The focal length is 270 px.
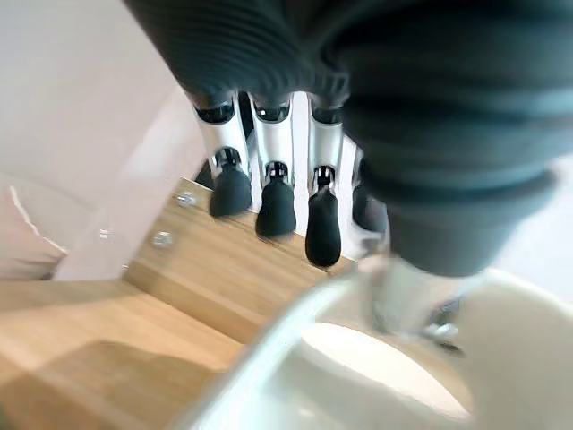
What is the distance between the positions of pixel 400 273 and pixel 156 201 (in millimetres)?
157

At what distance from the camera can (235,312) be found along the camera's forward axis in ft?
0.47

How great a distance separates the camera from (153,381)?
0.271ft

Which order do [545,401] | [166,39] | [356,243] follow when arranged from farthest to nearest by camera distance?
[356,243] > [545,401] > [166,39]

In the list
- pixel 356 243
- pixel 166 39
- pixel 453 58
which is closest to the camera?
pixel 453 58

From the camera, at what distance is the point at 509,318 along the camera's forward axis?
0.09 meters

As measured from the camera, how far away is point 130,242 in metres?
0.17

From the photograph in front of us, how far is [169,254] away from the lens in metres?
0.15

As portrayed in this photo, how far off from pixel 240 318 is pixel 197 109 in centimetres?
10.1

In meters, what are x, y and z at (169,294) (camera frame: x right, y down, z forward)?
(-0.066, 0.038, 0.145)

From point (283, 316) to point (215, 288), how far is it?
5.6cm

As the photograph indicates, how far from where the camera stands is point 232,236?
0.508 feet

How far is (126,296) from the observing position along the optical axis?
126mm

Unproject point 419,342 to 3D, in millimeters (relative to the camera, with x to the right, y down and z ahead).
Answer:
(53, 51, 116)

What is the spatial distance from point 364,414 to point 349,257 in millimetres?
94

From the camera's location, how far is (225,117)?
0.11 meters

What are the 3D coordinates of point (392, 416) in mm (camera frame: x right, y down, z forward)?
(44, 87, 123)

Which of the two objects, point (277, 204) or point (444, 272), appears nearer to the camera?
point (444, 272)

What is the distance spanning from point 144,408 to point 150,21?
3.72 inches

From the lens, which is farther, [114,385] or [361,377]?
[361,377]

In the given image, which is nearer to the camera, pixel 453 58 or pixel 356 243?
pixel 453 58

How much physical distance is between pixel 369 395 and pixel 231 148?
12.9 centimetres

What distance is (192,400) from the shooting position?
84 millimetres
